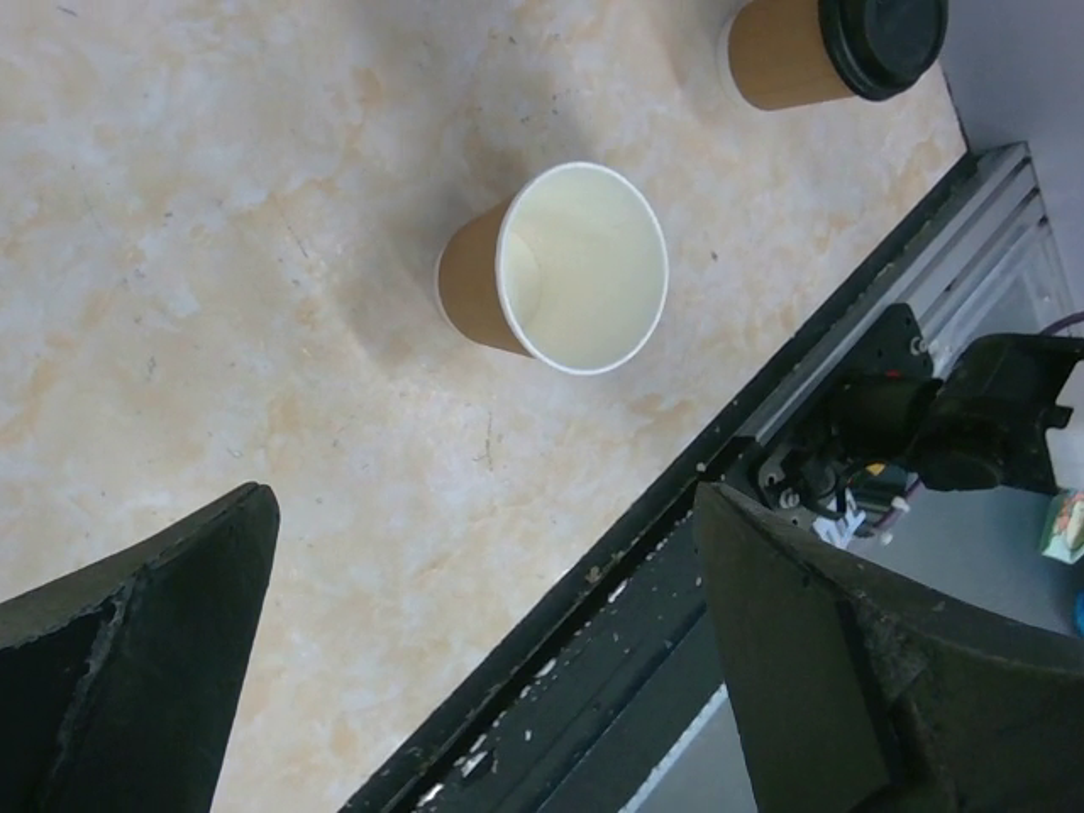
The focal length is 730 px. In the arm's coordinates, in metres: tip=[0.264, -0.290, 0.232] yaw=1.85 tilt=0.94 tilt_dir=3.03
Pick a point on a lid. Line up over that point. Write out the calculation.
Lid: at (881, 34)
Spot straight below the gripper: (266, 436)
Offset right in the picture ≈ 0.286 m
Offset up in the picture ≈ 0.205 m
Picture right, in the arm's axes = (cos(yaw), sin(yaw)) = (cos(1.85), sin(1.85)) = (-0.276, 0.961)
Picture up, in the arm's axes = (-sin(yaw), cos(yaw)) = (-0.961, -0.276)
Move = offset right * picture right + offset up * picture up = 0.286 * (-0.276, 0.961) + 0.205 * (-0.961, -0.276) = (-0.276, 0.218) m
Target = tip + move = (0.264, -0.290) + (-0.276, 0.218) = (-0.012, -0.072) m
Distance to move = sqrt((-0.276)^2 + 0.218^2) = 0.352 m
Already lined up (within 0.02 m)? 0.352 >= 0.02, so no
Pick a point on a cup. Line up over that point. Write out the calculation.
Cup: at (812, 51)
Spot straight below the gripper: (266, 436)
Offset right in the picture ≈ 0.267 m
Offset up in the picture ≈ 0.203 m
Picture right, in the arm's axes = (cos(yaw), sin(yaw)) = (cos(1.85), sin(1.85)) = (-0.276, 0.961)
Picture up, in the arm's axes = (-sin(yaw), cos(yaw)) = (-0.961, -0.276)
Move = offset right * picture right + offset up * picture up = 0.267 * (-0.276, 0.961) + 0.203 * (-0.961, -0.276) = (-0.269, 0.201) m
Target = tip + move = (0.264, -0.290) + (-0.269, 0.201) = (-0.005, -0.089) m
Distance to move = sqrt((-0.269)^2 + 0.201^2) = 0.336 m
Already lined up (within 0.02 m)? 0.336 >= 0.02, so no
